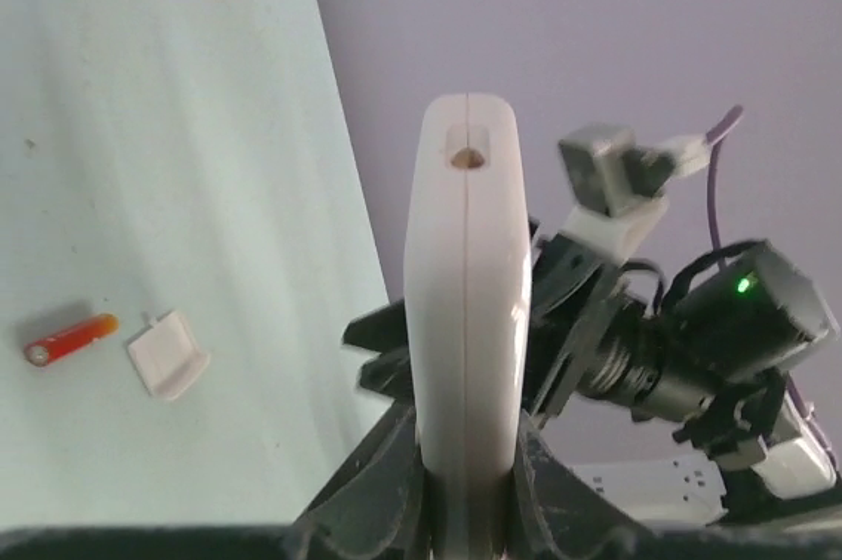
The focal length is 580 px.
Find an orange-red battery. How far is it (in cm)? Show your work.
Position in the image: (45, 351)
Endpoints: (27, 359), (115, 317)
Size in pixels = √((115 - 27)² + (359 - 317)²) = 98 px
Actual size ≈ 4.2 cm
Depth = focal length · actual size / size in pixels = 580 · 4.2 / 98 = 24.9 cm
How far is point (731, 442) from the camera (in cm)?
36.5
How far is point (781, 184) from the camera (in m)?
0.768
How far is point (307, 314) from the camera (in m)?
0.506
